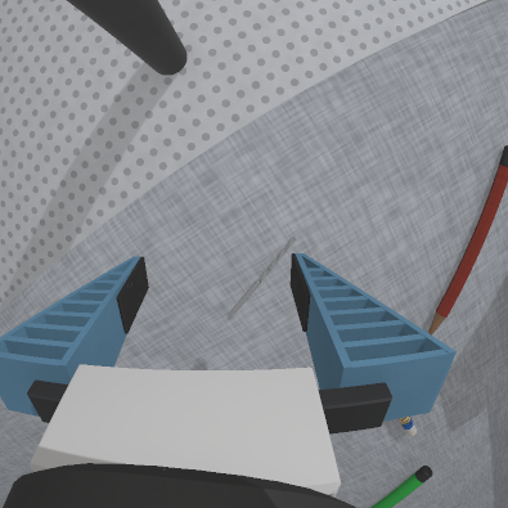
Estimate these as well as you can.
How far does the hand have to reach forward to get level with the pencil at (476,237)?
Roughly 1.7 inches ahead of the tips.
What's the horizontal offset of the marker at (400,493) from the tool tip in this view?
Approximately 7.0 inches to the right.
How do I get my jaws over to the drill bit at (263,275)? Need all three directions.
Move the gripper 0.9 inches to the right, 1.0 inches down and 1.7 inches forward.
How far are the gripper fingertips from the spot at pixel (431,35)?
I estimate 7.1 inches.
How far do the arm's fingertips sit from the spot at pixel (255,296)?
About 2.5 inches straight-line.
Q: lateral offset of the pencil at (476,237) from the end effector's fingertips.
Roughly 6.4 inches to the right for the pencil at (476,237).
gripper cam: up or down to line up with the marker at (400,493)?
Looks like down.
